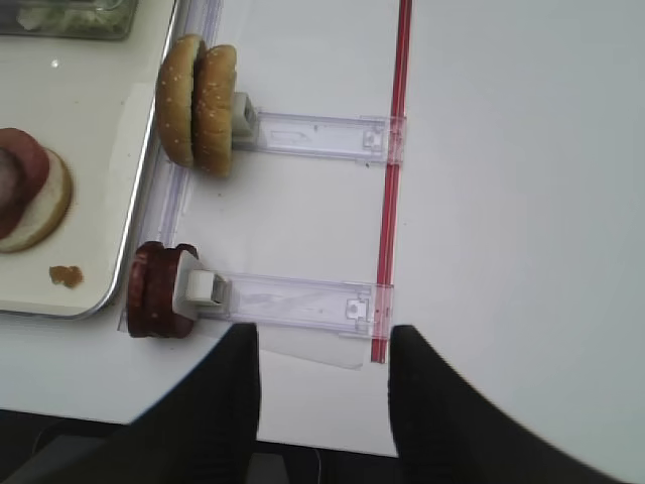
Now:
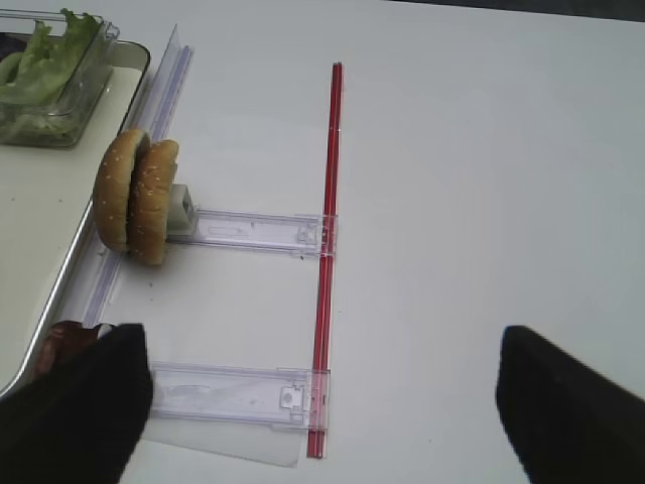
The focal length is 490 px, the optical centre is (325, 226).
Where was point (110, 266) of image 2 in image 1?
[179, 174]
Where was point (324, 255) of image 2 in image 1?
[390, 163]
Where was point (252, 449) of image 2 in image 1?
[322, 352]
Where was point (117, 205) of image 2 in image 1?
[181, 128]
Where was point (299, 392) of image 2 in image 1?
[364, 304]
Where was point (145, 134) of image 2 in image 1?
[200, 43]
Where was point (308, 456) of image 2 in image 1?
[372, 361]
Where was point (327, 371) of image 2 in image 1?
[390, 286]
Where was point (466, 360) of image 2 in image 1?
[531, 277]
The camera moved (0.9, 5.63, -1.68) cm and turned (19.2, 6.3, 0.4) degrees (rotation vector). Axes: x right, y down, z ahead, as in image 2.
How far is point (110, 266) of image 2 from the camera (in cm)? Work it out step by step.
Same point in image 1: (179, 174)
Lens distortion: small
With the camera's turn undone = (179, 174) rotated by (-19.2, -6.3, -0.4) degrees = (114, 343)
Parallax in y = 343 − 266 = 77 px
Pixels from centre = 343 − 226 = 117 px
Depth = (focal length × move down − pixels from centre × move ahead) ÷ parallax = (490 × 5.63 − 117 × (-1.68)) ÷ 77 = (2758.7 − (-196.56)) ÷ 77 = 2955.26 ÷ 77 = 38.4 cm
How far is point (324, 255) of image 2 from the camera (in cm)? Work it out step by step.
Same point in image 1: (390, 163)
Lens distortion: small
With the camera's turn undone = (390, 163) rotated by (-19.2, -6.3, -0.4) degrees = (336, 329)
Parallax in y = 329 − 255 = 74 px
Pixels from centre = 329 − 226 = 103 px
Depth = (focal length × move down − pixels from centre × move ahead) ÷ parallax = (490 × 5.63 − 103 × (-1.68)) ÷ 74 = (2758.7 − (-173.04)) ÷ 74 = 2931.74 ÷ 74 = 39.6 cm
